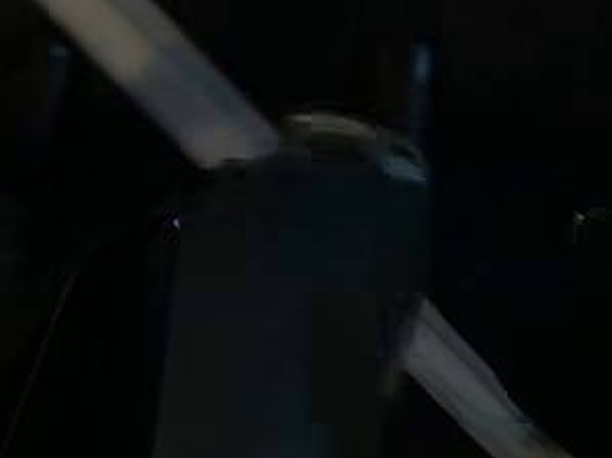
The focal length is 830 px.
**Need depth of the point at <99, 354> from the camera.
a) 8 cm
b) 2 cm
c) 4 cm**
a

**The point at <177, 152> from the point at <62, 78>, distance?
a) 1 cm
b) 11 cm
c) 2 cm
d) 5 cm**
b

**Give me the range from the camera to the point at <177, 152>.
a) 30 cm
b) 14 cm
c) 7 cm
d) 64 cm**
d

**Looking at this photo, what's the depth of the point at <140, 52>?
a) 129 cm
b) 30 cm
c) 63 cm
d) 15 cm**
c

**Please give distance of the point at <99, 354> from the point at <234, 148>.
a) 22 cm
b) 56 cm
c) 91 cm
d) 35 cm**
b

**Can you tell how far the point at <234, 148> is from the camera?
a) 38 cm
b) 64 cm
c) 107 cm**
b

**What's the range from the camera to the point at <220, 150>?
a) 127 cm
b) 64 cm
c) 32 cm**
b

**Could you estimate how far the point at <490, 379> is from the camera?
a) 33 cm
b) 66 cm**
b

